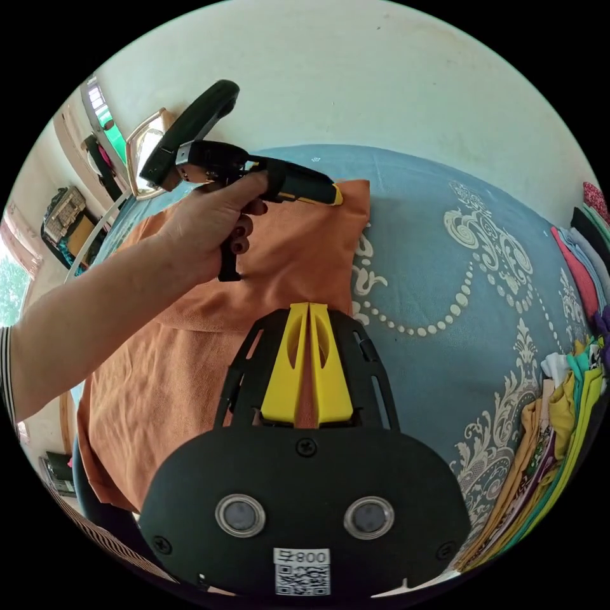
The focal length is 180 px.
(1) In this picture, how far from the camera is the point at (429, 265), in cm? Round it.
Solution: 24cm.
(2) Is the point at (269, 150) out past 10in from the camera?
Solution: Yes.
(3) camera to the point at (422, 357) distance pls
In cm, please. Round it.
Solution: 19cm.
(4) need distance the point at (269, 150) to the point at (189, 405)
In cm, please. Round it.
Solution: 80cm.
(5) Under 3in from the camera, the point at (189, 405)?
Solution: No.
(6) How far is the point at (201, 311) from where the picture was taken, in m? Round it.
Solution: 0.24m.
